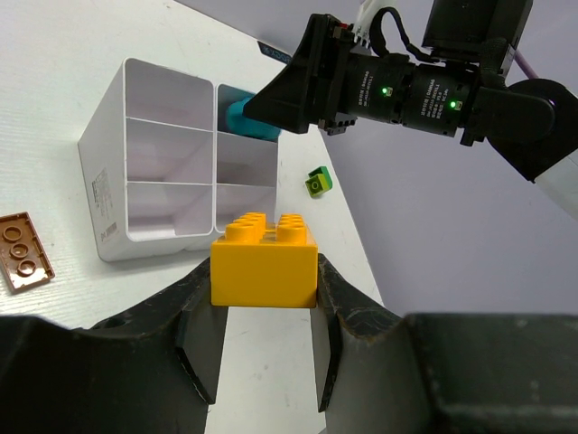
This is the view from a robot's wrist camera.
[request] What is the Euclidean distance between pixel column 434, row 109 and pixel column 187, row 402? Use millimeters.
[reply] 287
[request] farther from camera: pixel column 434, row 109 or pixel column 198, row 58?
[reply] pixel column 198, row 58
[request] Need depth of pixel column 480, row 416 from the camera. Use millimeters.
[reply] 29
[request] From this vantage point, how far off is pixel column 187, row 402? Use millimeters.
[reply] 81
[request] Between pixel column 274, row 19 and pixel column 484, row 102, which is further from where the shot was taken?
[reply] pixel column 274, row 19
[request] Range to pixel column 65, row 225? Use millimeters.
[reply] 343
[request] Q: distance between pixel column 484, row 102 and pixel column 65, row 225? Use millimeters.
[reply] 382
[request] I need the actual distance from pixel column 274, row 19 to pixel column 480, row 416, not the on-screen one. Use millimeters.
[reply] 783
